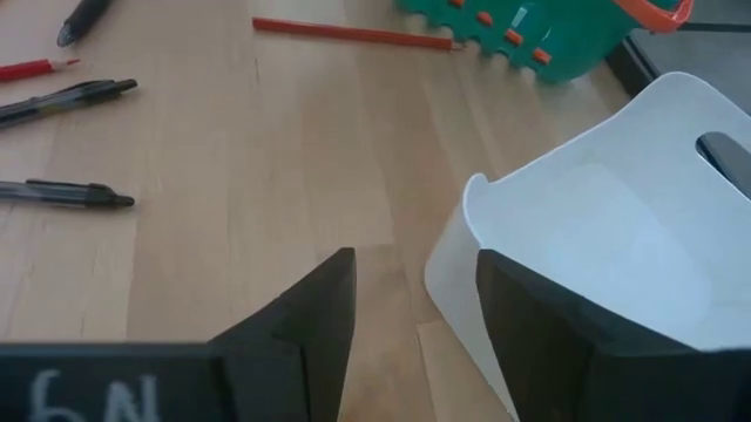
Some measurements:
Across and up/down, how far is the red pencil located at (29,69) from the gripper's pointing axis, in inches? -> Left 8.6 inches, then up 2.2 inches.
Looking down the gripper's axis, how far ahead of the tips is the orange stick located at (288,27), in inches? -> 9.0 inches.
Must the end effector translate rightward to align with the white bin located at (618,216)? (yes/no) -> Yes.
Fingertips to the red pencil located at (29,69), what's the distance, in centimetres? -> 27.1 centimetres.
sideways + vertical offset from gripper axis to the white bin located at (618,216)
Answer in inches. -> Right 6.3 inches, then down 1.6 inches.
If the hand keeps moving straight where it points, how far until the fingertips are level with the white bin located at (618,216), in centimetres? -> 15.1 centimetres.
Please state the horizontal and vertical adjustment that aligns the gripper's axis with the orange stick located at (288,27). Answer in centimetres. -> Left 7.8 centimetres, then up 8.6 centimetres.
